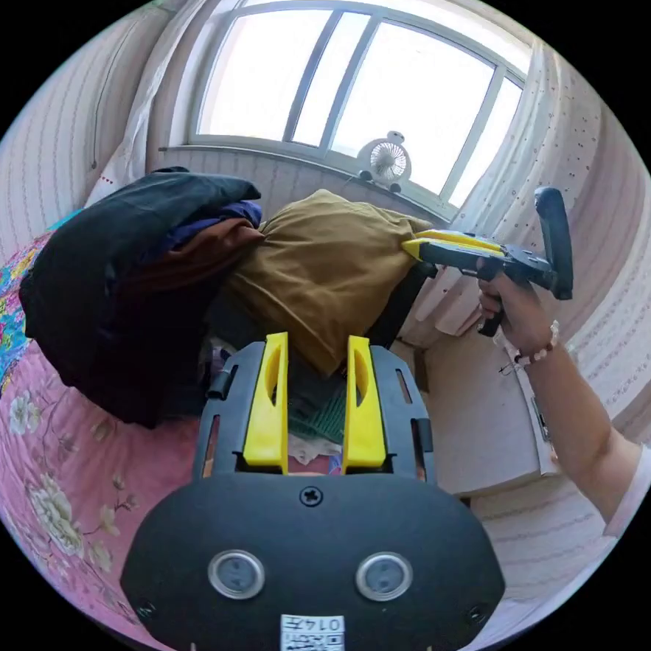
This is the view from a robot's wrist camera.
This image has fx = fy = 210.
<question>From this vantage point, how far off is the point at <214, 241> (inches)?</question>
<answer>9 in</answer>
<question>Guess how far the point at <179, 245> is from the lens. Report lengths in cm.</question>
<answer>19 cm</answer>
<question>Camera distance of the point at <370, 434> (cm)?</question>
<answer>7 cm</answer>
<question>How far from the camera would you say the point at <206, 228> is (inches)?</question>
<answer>8 in</answer>
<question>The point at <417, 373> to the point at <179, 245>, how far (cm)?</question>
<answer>154 cm</answer>
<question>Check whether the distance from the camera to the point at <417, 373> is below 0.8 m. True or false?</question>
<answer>false</answer>
